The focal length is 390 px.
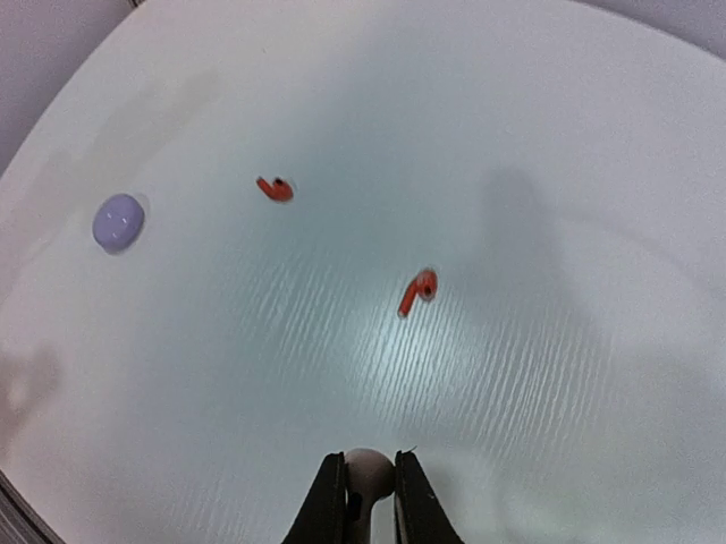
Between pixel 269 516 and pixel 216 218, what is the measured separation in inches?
8.28

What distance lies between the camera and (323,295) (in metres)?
0.24

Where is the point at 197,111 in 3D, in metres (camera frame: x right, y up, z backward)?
(-0.161, 0.154, -0.329)

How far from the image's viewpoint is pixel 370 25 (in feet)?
1.14

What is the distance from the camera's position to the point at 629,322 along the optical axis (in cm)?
20.9

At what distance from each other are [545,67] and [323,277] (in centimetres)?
27.9

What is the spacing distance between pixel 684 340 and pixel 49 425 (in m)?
0.49

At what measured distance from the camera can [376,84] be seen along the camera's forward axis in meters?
0.31

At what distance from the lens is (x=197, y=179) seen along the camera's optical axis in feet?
0.96

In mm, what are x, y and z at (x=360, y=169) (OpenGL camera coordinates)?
(-3, 74, -275)

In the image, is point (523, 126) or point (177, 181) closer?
point (523, 126)

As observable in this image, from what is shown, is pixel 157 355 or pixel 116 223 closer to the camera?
pixel 157 355

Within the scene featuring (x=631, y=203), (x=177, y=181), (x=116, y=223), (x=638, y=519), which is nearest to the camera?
(x=638, y=519)

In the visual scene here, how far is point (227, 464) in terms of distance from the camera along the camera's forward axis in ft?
0.68

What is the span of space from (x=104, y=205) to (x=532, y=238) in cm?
33.7

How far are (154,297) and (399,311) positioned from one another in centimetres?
17.9

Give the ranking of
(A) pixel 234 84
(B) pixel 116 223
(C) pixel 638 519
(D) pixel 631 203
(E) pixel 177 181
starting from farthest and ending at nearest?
(A) pixel 234 84, (E) pixel 177 181, (B) pixel 116 223, (D) pixel 631 203, (C) pixel 638 519

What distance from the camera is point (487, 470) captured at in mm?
191

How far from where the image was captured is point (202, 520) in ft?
0.64

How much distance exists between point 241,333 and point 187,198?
127 mm

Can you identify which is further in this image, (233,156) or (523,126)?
(233,156)

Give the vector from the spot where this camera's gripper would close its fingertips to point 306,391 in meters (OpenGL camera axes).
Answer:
(-0.036, -0.019, -0.127)

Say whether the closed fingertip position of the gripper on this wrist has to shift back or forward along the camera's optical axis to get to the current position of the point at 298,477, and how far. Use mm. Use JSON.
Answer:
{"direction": "forward", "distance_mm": 108}

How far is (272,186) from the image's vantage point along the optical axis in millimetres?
277

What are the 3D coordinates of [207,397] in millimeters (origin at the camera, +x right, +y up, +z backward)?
(-101, -81, -226)

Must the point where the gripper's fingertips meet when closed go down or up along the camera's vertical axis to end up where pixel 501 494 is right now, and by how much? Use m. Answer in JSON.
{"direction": "down", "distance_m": 0.074}

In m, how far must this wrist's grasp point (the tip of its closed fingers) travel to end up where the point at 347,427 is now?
0.12
